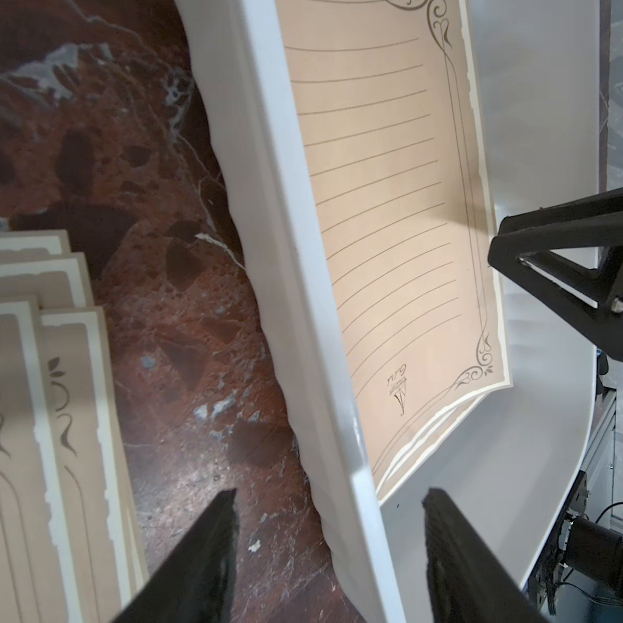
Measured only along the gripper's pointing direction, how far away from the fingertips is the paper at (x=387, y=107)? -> about 6.2 inches
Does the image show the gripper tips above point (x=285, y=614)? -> yes
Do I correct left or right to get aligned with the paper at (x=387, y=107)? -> right
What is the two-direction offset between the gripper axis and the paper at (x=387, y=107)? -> 1.2 inches right and 3.7 inches up
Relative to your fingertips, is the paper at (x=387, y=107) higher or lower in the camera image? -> higher
